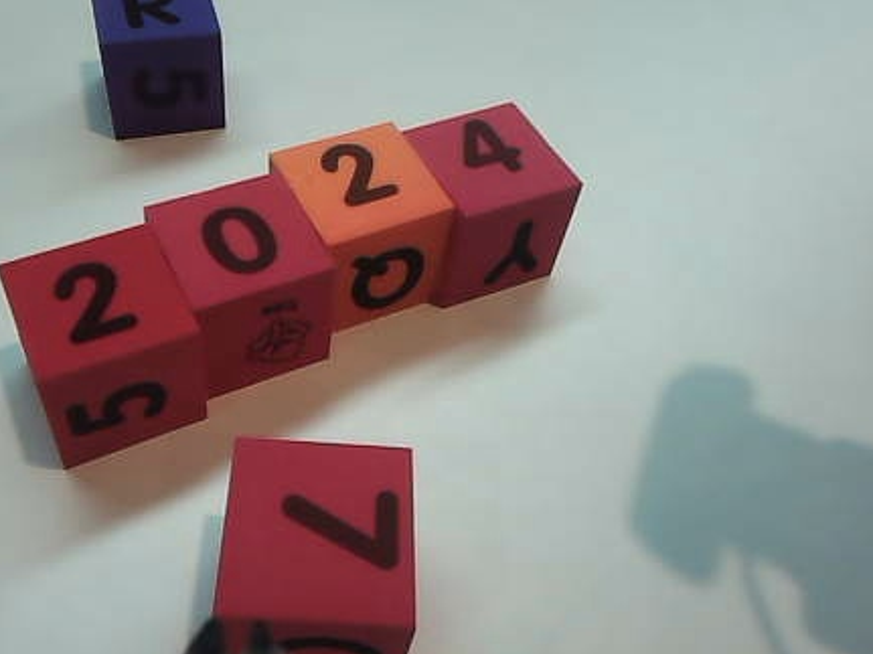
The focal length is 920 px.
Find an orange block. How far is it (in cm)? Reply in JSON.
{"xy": [361, 217], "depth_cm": 31.4}
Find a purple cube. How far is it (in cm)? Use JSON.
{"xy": [159, 49], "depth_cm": 38.1}
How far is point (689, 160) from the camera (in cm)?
41.9
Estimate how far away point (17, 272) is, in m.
0.292
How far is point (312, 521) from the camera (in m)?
0.241
